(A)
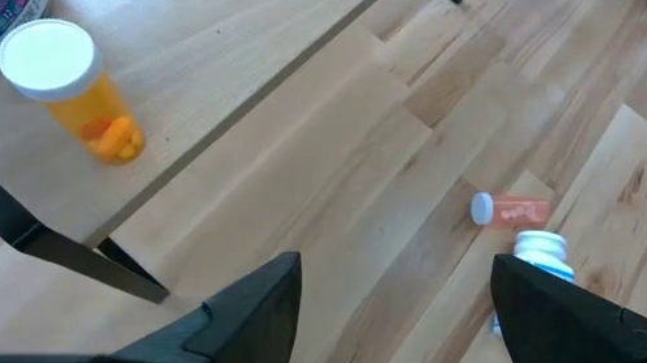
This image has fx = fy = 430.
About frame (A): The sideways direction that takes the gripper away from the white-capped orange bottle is right.
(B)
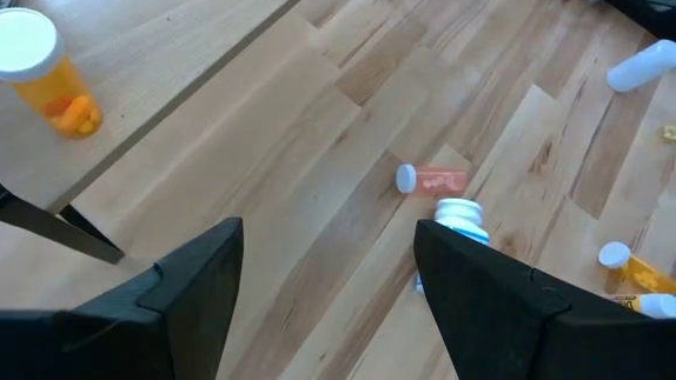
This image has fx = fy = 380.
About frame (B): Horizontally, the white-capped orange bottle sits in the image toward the left.
